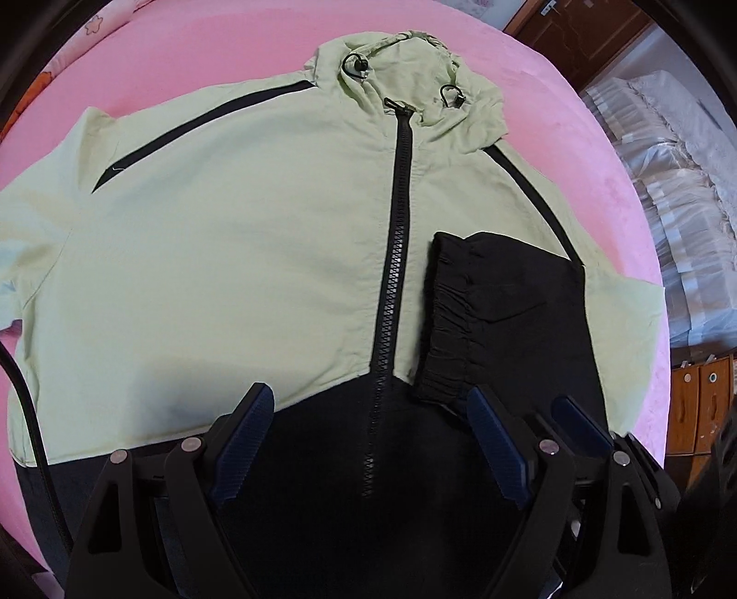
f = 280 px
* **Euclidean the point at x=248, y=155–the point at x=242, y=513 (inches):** 8.5
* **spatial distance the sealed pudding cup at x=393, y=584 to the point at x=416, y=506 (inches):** Not in view.
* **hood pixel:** x=404, y=78
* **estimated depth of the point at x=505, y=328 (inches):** 7.0
